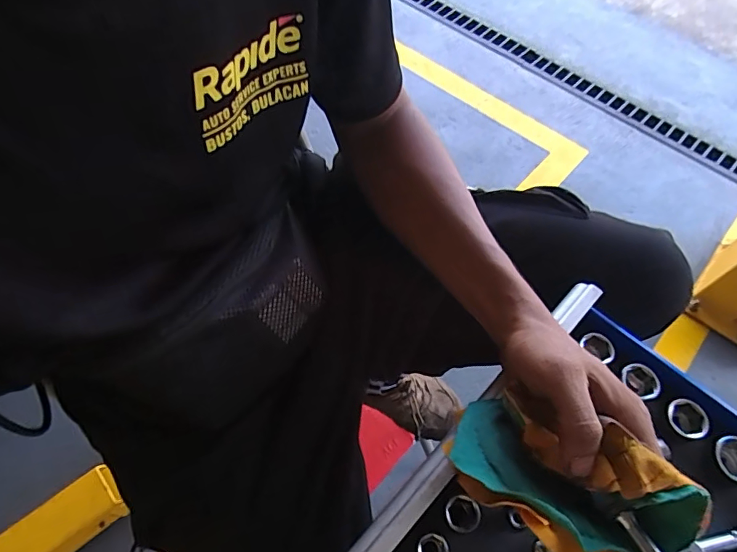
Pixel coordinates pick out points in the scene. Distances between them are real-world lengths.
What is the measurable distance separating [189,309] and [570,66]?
205.1 cm

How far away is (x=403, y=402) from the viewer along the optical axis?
0.740 meters

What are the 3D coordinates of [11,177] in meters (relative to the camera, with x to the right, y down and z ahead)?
(-0.155, -0.043, 0.208)

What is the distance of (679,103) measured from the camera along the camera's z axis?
179.6 centimetres

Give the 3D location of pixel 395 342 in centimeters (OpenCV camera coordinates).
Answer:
(2.8, 6.7, 47.0)

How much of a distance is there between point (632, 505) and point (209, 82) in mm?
339

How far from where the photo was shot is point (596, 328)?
412 millimetres

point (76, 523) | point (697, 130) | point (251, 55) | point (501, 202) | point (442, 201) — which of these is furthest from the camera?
point (697, 130)

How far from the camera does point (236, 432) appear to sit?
41.1 cm

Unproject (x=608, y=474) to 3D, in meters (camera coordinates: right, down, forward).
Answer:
(0.141, 0.117, 0.267)

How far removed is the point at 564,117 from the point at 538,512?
1803mm

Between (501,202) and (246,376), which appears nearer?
(246,376)

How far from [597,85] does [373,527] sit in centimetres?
202.0

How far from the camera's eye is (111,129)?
0.754 feet

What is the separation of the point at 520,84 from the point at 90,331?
77.02 inches

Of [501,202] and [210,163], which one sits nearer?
[210,163]

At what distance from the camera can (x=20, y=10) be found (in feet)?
0.585

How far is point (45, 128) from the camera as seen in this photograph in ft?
0.668

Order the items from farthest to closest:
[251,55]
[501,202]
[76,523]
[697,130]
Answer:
[697,130]
[76,523]
[501,202]
[251,55]

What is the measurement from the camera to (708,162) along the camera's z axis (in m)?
1.648

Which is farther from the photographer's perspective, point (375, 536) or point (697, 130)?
point (697, 130)

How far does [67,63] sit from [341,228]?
0.295 meters

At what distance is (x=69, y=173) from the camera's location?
0.736 ft
